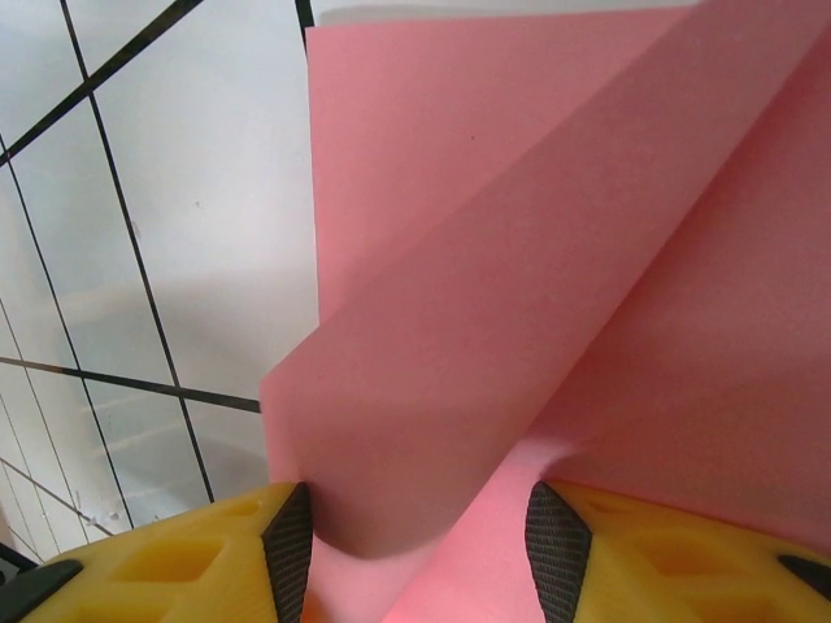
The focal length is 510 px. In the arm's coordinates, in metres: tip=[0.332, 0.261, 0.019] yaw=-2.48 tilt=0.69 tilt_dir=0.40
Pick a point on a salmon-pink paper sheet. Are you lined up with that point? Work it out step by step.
Salmon-pink paper sheet: pixel (573, 210)
Spot straight below the gripper: (428, 504)
Offset right in the picture ≈ 0.020 m
Offset up in the picture ≈ 0.053 m
Picture right, in the arm's axes = (cos(yaw), sin(yaw)) = (cos(-2.48), sin(-2.48)) = (-0.789, -0.614)
Picture up, in the arm's axes = (-sin(yaw), cos(yaw)) = (0.614, -0.789)
Move = offset right × picture right + offset up × picture up = 0.020 × (-0.789, -0.614) + 0.053 × (0.614, -0.789) = (0.017, -0.054) m
Goal = tip + move = (0.332, 0.261) + (0.017, -0.054) = (0.349, 0.207) m
Length of the move = √(0.017² + (-0.054)²) = 0.057 m
Lined up (within 0.02 m)? 0.057 ≥ 0.02, so no
